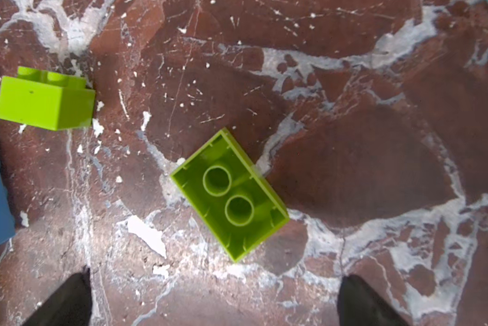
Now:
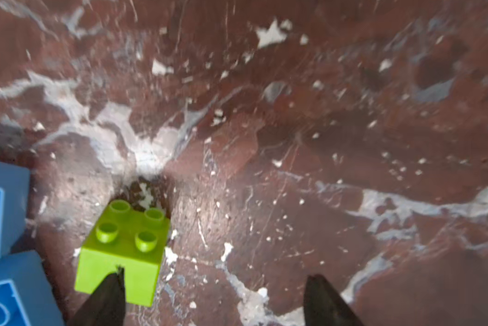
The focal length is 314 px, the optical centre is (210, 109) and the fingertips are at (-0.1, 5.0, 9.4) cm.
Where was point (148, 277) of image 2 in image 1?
[53, 98]
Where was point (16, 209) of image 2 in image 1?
out of view
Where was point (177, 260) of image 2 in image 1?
[103, 132]
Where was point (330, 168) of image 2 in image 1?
[229, 30]
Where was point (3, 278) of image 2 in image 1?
out of view
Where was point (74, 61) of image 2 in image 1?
out of view
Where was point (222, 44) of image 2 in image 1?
out of view
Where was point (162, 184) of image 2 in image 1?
[89, 58]
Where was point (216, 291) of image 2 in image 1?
[139, 164]
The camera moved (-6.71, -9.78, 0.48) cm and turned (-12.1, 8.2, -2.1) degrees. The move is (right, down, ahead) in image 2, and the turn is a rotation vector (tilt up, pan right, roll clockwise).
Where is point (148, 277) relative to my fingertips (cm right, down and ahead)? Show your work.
In image 1: (53, 98)
Lens distortion: small
Corrected for the turn = (53, 98) rotated by (12.1, -8.2, 2.1) degrees = (-13, 18)
Shift in y = 18 - 277 = -259 px
Pixels from centre = 18 - 109 = -91 px
Depth = (focal length * move down - pixels from centre * move ahead) / shift = (314 * (-9.78) - (-91) * 0.48) / (-259) = (-3070.92 - (-43.68)) / (-259) = -3027.24 / (-259) = 11.7 cm
Right of the camera: about -2.3 cm
Down from the camera: about 5.8 cm
From the fingertips = (right, down, depth) - fingertips = (-2.3, 5.8, 11.7) - (-0.1, 5.0, 9.4) = (-2.2, 0.8, 2.3) cm
Would the fingertips close on that exact spot? no
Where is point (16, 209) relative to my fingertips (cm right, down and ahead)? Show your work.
In image 1: out of view, so can't triangulate
Estimated depth: about 13.8 cm
Right of the camera: about -8.5 cm
Down from the camera: about 4.1 cm
From the fingertips = (right, down, depth) - fingertips = (-8.5, 4.1, 13.8) - (-0.1, 5.0, 9.4) = (-8.4, -0.9, 4.4) cm
Would the fingertips close on that exact spot? no
